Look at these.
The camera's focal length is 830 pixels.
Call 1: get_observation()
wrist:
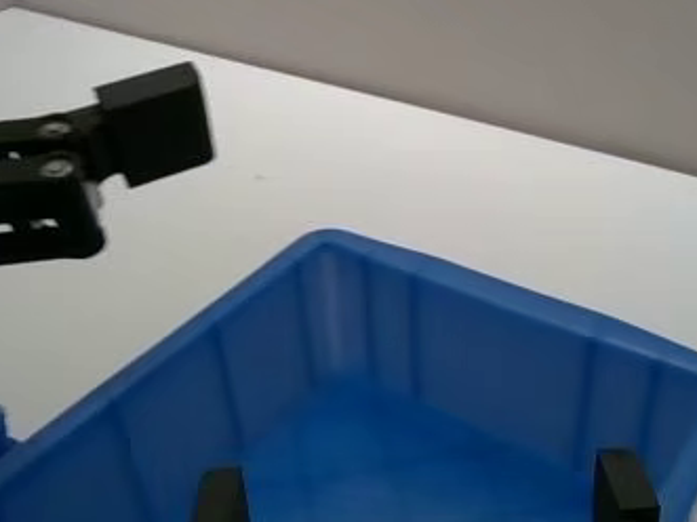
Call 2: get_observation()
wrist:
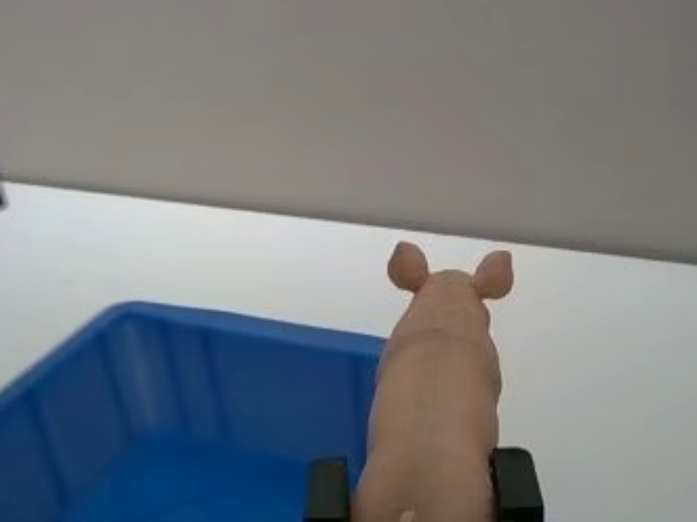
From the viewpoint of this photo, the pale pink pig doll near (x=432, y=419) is 15.9 cm away.
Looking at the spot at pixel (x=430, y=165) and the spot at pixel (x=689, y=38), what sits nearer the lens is the spot at pixel (x=689, y=38).
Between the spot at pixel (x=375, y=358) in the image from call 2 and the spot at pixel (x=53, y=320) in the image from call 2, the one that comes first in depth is the spot at pixel (x=375, y=358) in the image from call 2.
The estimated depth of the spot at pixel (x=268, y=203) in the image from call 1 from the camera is 49.8 cm.
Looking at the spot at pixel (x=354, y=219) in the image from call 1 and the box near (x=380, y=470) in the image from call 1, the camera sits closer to the box near (x=380, y=470) in the image from call 1.
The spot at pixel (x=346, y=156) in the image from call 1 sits 53.5 cm from the camera.
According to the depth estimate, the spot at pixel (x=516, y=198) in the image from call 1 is 48.1 cm from the camera.
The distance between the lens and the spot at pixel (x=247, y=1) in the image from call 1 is 64.1 cm.
